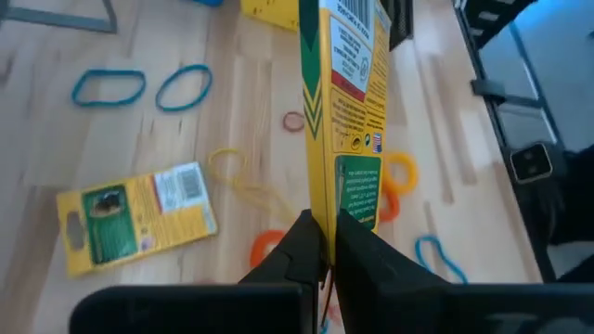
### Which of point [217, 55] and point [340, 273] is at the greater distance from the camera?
point [217, 55]

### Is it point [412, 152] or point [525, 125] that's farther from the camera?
point [525, 125]

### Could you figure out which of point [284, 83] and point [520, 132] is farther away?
point [520, 132]

